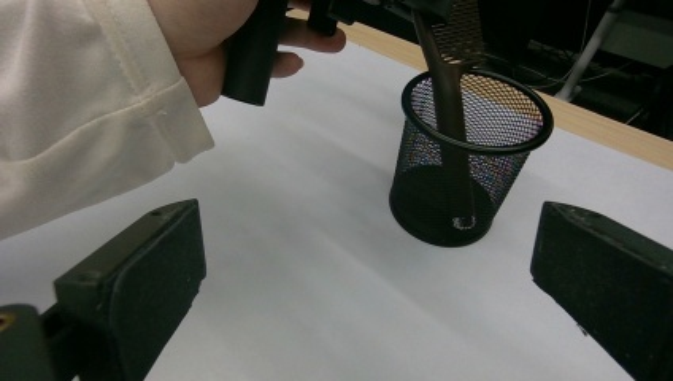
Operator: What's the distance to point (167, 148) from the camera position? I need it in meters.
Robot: 0.162 m
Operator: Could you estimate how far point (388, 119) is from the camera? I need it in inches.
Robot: 14.2 in
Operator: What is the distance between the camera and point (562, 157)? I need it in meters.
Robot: 0.324 m
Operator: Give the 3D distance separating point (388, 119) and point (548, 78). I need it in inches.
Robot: 64.8 in
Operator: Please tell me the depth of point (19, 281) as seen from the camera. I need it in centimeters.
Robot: 23.2 cm
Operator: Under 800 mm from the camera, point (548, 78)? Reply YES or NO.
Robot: NO
